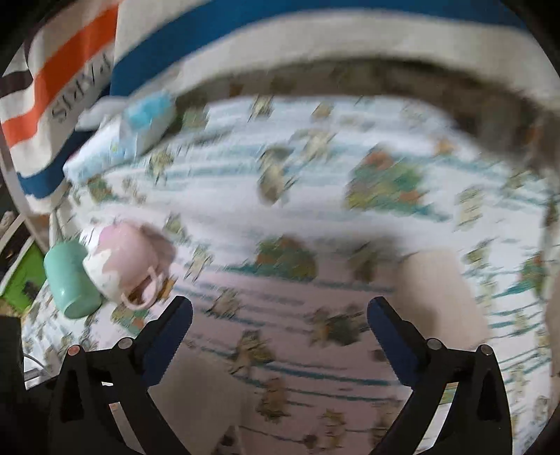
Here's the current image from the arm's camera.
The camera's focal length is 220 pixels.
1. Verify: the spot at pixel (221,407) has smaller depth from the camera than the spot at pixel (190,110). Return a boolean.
True
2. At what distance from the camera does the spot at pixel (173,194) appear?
9 inches
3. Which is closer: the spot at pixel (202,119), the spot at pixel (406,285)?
The spot at pixel (406,285)
